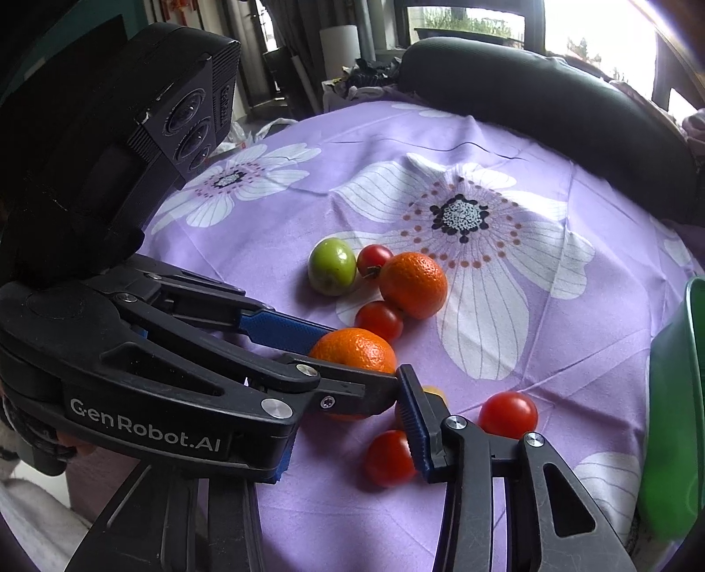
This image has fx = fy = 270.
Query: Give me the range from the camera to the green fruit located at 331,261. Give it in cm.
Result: 17.1 cm.
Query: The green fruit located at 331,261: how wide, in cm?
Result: 3.2 cm.
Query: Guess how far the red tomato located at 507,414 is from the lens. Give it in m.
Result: 0.106 m.
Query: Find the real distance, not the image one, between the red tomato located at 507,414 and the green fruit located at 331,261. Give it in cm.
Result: 13.5 cm.
